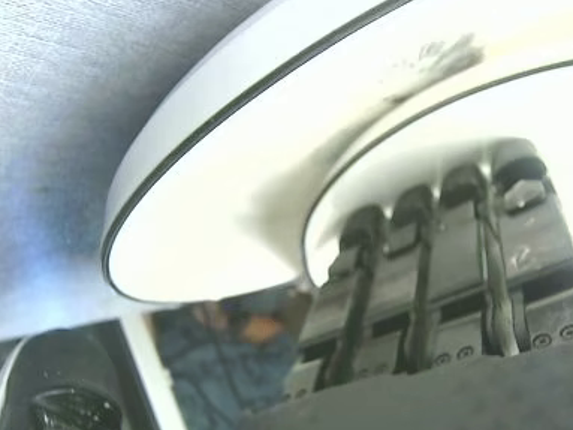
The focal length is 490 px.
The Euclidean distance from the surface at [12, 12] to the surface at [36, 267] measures 11.7 centimeters.
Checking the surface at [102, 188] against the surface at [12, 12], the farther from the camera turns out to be the surface at [102, 188].
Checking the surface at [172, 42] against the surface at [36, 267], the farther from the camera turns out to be the surface at [36, 267].
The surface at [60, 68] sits 10.5 centimeters from the camera.
